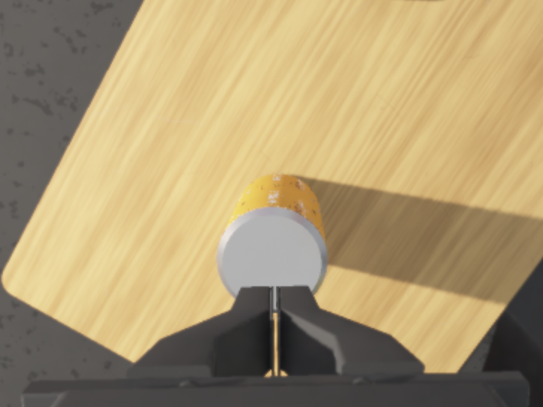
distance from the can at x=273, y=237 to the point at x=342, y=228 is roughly 13.5cm
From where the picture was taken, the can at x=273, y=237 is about 31.9cm away.
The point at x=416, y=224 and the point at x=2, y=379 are 38.1cm apart.
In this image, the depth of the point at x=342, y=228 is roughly 44.2cm.
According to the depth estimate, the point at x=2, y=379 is 48.8cm from the camera.
